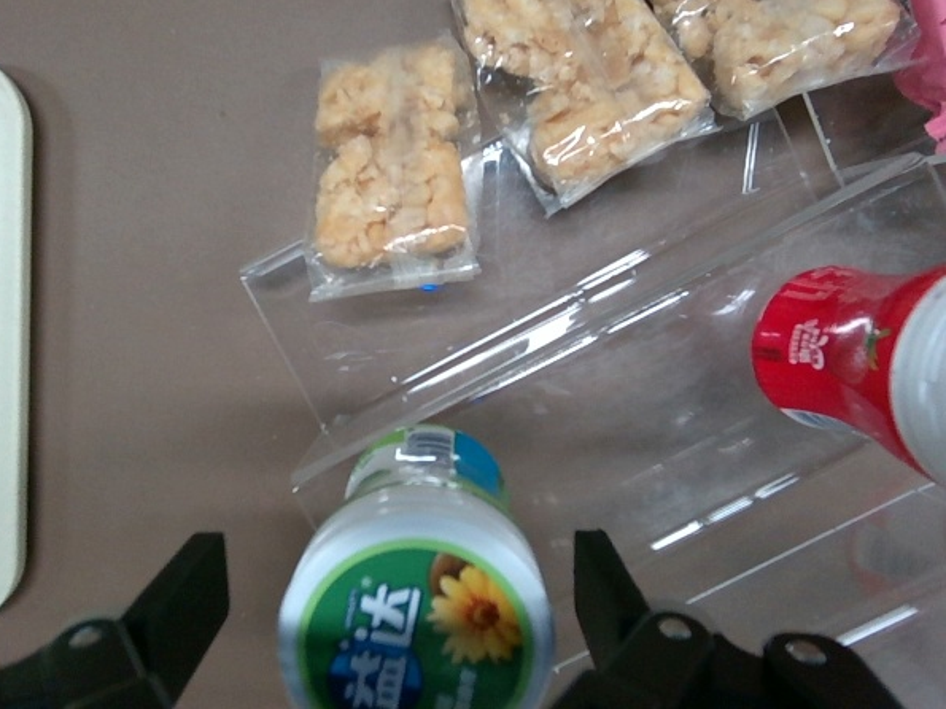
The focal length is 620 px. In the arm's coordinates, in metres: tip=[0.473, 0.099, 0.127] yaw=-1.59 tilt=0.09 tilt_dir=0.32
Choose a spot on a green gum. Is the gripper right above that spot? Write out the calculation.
Green gum: pixel (417, 611)
Where the gripper would land: (405, 538)
Offset right in the image ≈ 0.006 m
Offset up in the image ≈ 0.001 m
Image right, in the arm's axes = (cos(yaw), sin(yaw)) = (cos(-1.59), sin(-1.59)) = (-0.019, -1.000)
Image up, in the arm's axes = (-sin(yaw), cos(yaw)) = (1.000, -0.019)
Move = offset right * image right + offset up * image up = 0.006 * (-0.019, -1.000) + 0.001 * (1.000, -0.019) = (0.001, -0.006) m
Goal = tip + move = (0.473, 0.099) + (0.001, -0.006) = (0.474, 0.093) m
Length of the move = sqrt(0.001^2 + (-0.006)^2) = 0.006 m
Lined up (within 0.02 m)? 0.006 < 0.02, so yes
